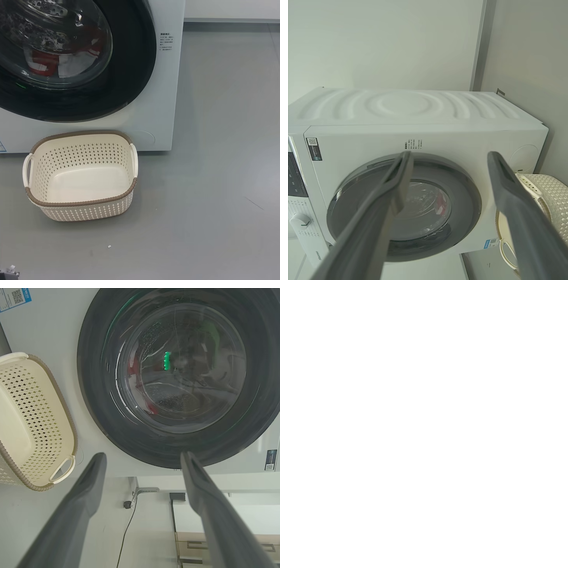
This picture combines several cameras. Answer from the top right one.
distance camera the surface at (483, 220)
62.4 centimeters

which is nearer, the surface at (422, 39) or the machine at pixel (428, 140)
the machine at pixel (428, 140)

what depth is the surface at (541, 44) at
54.8 centimeters

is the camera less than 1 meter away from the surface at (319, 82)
yes

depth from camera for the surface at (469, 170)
50.7 centimeters

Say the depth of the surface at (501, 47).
77.2 centimeters

